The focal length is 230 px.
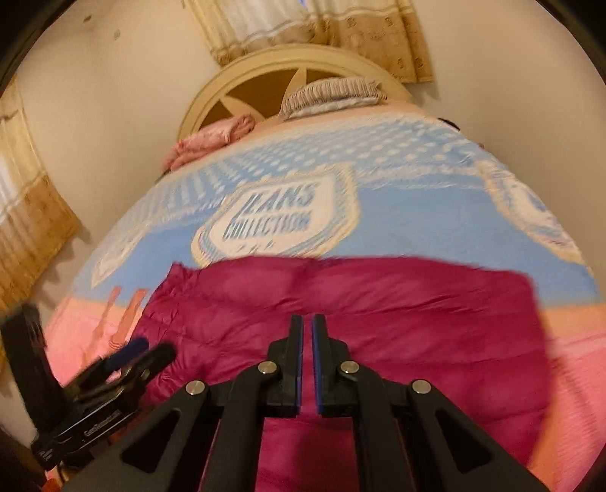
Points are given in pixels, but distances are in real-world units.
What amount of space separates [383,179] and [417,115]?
24.18 inches

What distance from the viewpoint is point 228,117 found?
140.6 centimetres

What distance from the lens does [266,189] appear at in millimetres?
503

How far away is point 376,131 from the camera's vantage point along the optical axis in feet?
2.05

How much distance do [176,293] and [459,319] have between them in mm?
326

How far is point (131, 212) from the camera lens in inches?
33.11

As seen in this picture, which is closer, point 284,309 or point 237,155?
point 284,309

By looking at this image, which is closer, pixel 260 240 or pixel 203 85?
pixel 260 240

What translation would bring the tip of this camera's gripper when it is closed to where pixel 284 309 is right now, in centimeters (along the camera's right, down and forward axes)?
(-1.9, 0.6, 7.2)

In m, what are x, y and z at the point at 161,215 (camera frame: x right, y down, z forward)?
(-0.452, -0.142, 0.626)

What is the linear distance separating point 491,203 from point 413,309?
0.28m

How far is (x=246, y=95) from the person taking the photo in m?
1.27

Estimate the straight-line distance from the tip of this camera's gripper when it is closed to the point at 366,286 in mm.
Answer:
78

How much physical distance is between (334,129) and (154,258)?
72.1 cm

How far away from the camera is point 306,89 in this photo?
1.08 metres

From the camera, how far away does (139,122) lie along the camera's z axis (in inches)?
55.94

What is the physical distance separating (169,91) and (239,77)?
0.66 metres

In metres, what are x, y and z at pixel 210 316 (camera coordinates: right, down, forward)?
(-0.099, 0.059, 0.225)

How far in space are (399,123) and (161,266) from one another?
809 mm

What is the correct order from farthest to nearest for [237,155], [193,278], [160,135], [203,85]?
[160,135]
[203,85]
[237,155]
[193,278]

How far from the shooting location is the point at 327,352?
0.08 metres

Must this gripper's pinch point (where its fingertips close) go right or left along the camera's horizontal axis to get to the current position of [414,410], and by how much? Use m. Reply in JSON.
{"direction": "right", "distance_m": 0.032}

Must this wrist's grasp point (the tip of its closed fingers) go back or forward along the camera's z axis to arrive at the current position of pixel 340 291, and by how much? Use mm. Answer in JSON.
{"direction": "forward", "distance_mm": 63}

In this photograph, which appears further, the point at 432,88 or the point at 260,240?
the point at 432,88

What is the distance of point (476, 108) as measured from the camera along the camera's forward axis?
105.8cm

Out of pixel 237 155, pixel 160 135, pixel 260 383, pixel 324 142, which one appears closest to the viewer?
pixel 260 383

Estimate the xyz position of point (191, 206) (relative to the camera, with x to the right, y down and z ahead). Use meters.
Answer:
(-0.318, -0.152, 0.586)
